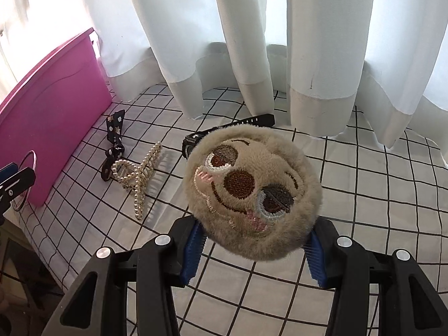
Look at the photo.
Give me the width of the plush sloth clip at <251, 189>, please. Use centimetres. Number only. 6.5
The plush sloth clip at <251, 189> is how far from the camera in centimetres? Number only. 8.5
